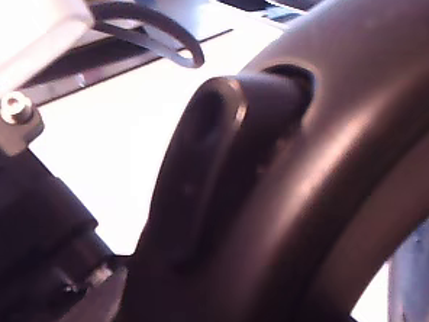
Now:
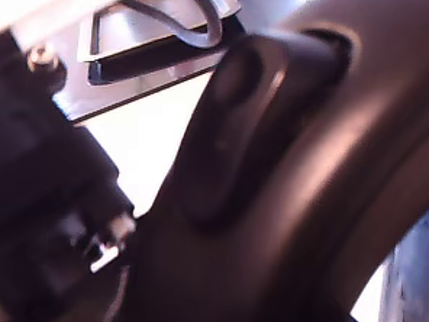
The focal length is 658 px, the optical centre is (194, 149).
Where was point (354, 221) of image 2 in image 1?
moved
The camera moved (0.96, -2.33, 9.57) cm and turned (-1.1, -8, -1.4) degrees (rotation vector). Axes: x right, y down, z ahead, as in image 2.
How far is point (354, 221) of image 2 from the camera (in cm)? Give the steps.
In image 1: it moved, so can't triangulate
Depth ≈ 8.1 cm
